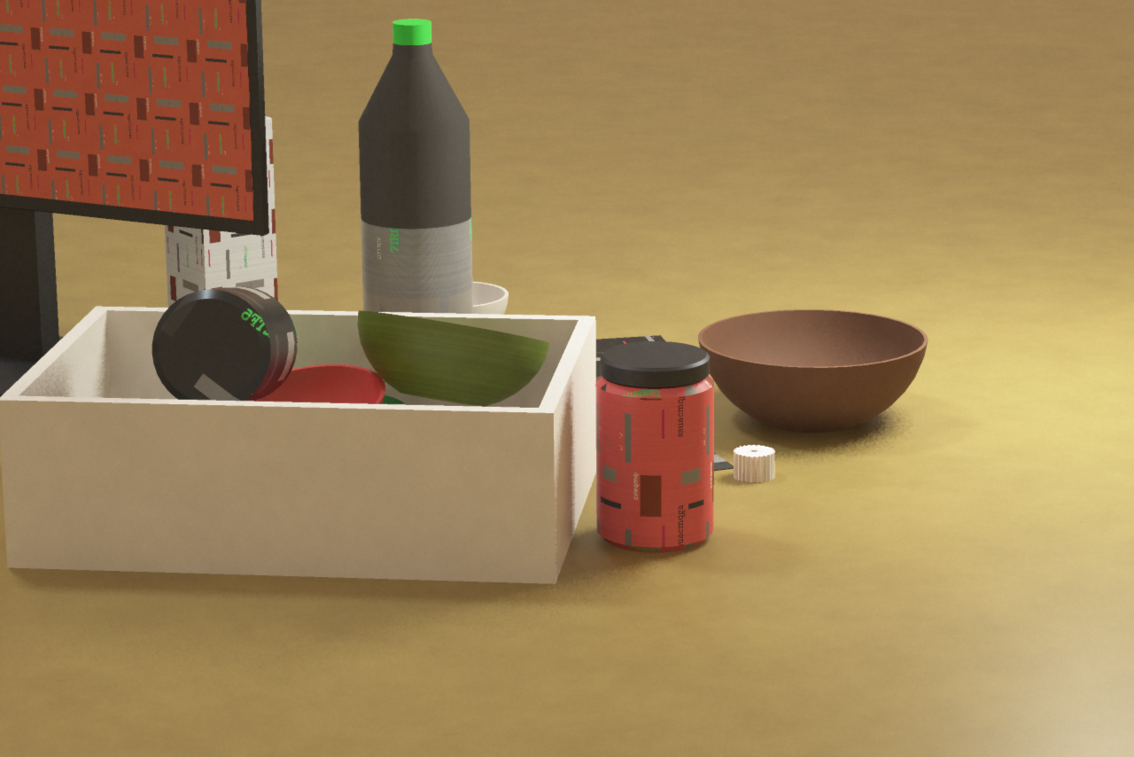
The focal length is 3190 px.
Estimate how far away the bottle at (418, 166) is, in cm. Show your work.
True size ≈ 8.6 cm
Edges: (360, 168), (469, 166)
Size in pixels = √((469 − 360)² + (168 − 166)²) = 109 px
Distance from the camera = focal length × true size / size in pixels = 3190 × 8.6 / 109 = 251.7 cm
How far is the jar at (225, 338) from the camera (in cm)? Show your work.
True size ≈ 7.7 cm
Edges: (225, 287), (225, 400)
Size in pixels = 400 − 287 = 113 px
Distance from the camera = focal length × true size / size in pixels = 3190 × 7.7 / 113 = 217.4 cm
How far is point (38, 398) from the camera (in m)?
2.167
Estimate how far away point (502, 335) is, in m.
2.241
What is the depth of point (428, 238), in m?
2.503
